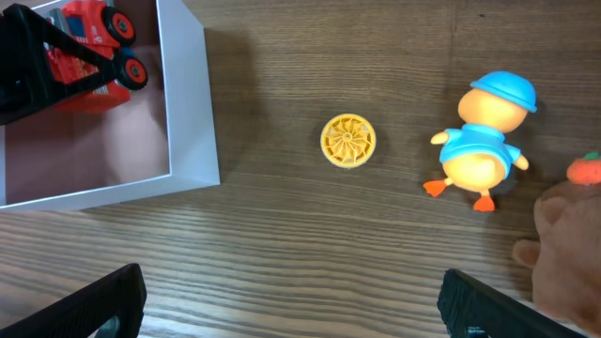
Which one's further back, pixel [124, 186] or pixel [19, 97]?
A: pixel [124, 186]
B: pixel [19, 97]
A: pixel [124, 186]
Check which of pixel [273, 168] and pixel [499, 76] is farther from the camera.
A: pixel [273, 168]
B: pixel [499, 76]
A: pixel [273, 168]
distance from camera to pixel [294, 240]?
A: 15 cm
B: 44 cm
C: 31 cm
D: 21 cm
C: 31 cm
Guess how far pixel [144, 235] is from the lens.
A: 66 cm
B: 9 cm
C: 34 cm
D: 17 cm
C: 34 cm
Given 20 cm, is pixel [366, 30] nearer the camera than that?
A: No
B: Yes
A: No
Roughly how far is pixel [366, 30] from pixel [144, 235] in the actual scene?
A: 16 cm
B: 33 cm
B: 33 cm
